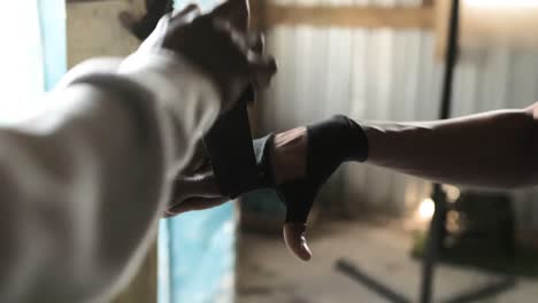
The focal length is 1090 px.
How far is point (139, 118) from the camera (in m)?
1.076
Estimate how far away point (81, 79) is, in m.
1.100
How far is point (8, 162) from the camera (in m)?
0.991
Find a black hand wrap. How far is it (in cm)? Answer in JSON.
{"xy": [238, 152], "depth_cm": 138.2}
